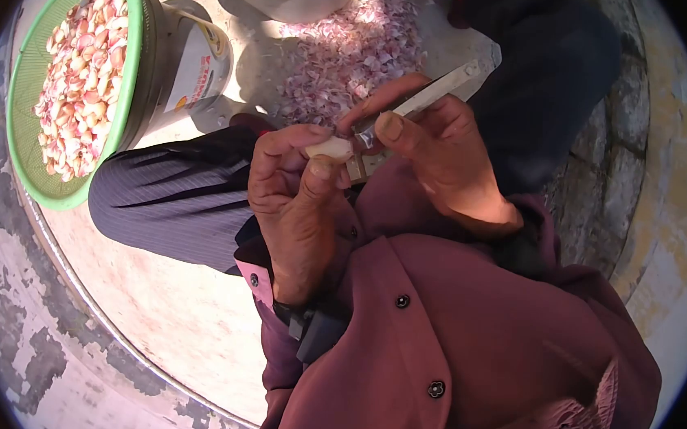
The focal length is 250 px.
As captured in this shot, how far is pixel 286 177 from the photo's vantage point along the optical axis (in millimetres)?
192

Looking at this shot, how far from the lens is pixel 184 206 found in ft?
0.725

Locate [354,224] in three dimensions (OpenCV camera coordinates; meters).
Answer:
(0.013, 0.011, 0.279)

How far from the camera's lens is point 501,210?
0.178 metres

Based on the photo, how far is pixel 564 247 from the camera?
103.8 centimetres

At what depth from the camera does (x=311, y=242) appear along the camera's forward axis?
0.182m

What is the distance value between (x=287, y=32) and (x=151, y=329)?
1.653 metres

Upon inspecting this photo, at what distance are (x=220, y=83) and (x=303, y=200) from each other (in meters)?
0.513

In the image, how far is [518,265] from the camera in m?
0.205

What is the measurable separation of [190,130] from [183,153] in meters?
0.432

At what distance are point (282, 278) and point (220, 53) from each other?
50.9 centimetres

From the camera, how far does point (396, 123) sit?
0.453 feet

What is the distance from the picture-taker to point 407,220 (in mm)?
263

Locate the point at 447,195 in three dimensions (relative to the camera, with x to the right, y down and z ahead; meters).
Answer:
(0.074, -0.013, 0.167)

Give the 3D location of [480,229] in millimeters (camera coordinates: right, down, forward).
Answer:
(118, 13, 193)

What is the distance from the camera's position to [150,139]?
56.1 centimetres

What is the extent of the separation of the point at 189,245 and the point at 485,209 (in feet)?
0.945
